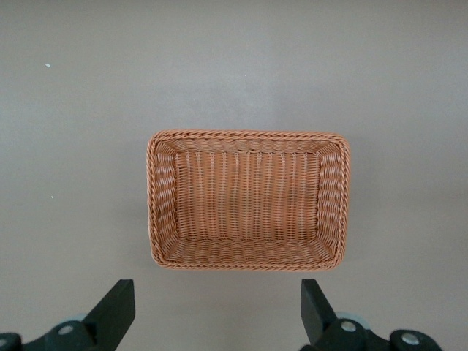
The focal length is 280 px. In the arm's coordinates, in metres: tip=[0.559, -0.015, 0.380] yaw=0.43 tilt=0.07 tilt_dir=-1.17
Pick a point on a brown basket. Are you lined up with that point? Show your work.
Brown basket: pixel (248, 134)
Where the gripper would land: (231, 180)
Offset right in the image: about 0.033 m
Offset up in the image: about 0.084 m
Image right, in the arm's axes = (cos(yaw), sin(yaw)) = (cos(0.43), sin(0.43)) = (0.909, 0.417)
Image up, in the arm's axes = (-sin(yaw), cos(yaw)) = (-0.417, 0.909)
Move = offset right * image right + offset up * image up = 0.033 * (0.909, 0.417) + 0.084 * (-0.417, 0.909) = (-0.005, 0.090) m
New position = tip + move = (0.559, -0.015) + (-0.005, 0.090) = (0.554, 0.075) m
Distance to move = sqrt((-0.005)^2 + 0.090^2) = 0.090 m
Lined up (within 0.02 m)? 0.090 >= 0.02, so no
